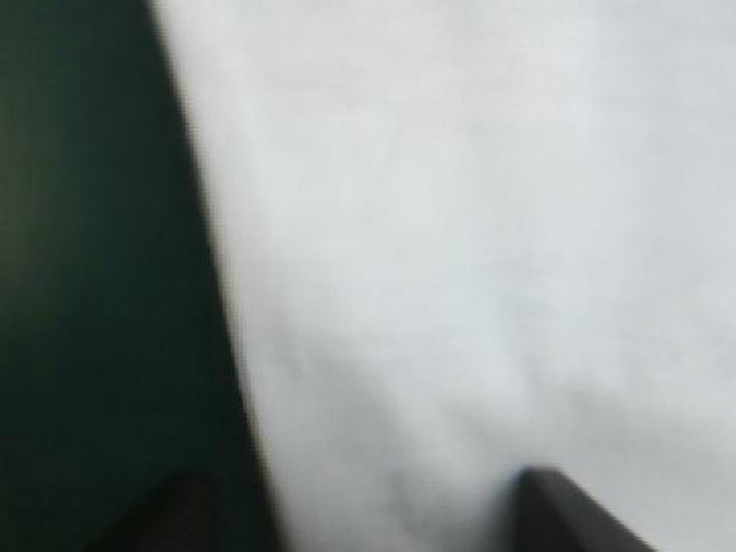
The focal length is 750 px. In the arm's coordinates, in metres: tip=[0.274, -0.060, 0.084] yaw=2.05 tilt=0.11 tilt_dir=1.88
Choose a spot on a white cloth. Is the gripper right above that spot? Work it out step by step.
White cloth: pixel (523, 230)
Going straight down, the gripper lands at: (374, 518)
Error right in the picture ≈ 0.024 m
Error up in the picture ≈ 0.045 m
Picture right, in the arm's axes = (cos(yaw), sin(yaw)) = (cos(2.05), sin(2.05)) = (-0.461, 0.887)
Picture up, in the arm's axes = (-sin(yaw), cos(yaw)) = (-0.887, -0.461)
Move = error right × picture right + error up × picture up = 0.024 × (-0.461, 0.887) + 0.045 × (-0.887, -0.461) = (-0.051, 0.001) m
New position = tip + move = (0.274, -0.060) + (-0.051, 0.001) = (0.223, -0.059) m
Length of the move = √((-0.051)² + 0.001²) = 0.051 m
Lined up (within 0.02 m)? 0.051 ≥ 0.02, so no
